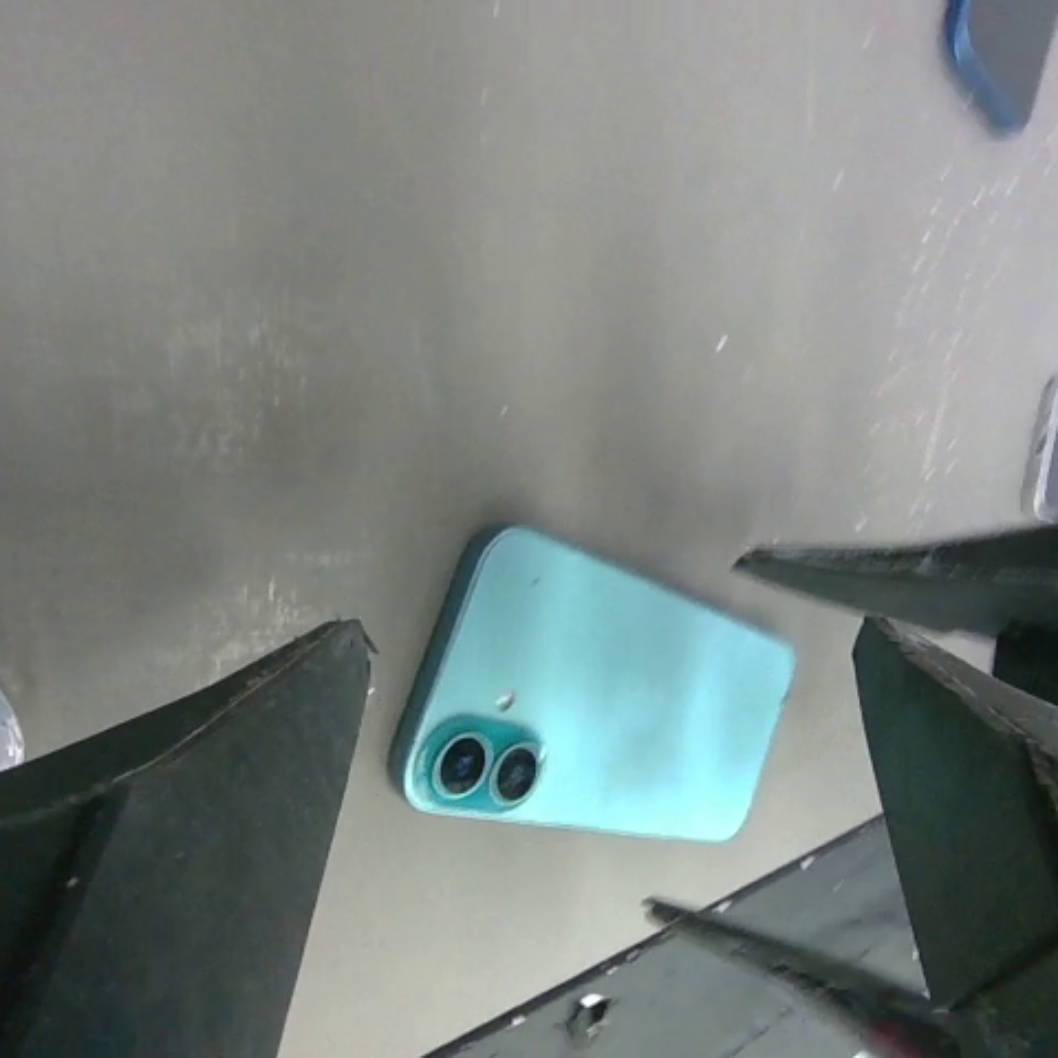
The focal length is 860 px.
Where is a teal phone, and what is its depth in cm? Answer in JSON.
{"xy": [587, 699], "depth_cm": 23.5}
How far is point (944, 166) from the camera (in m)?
0.332
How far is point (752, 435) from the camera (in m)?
0.275
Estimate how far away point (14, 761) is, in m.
0.145
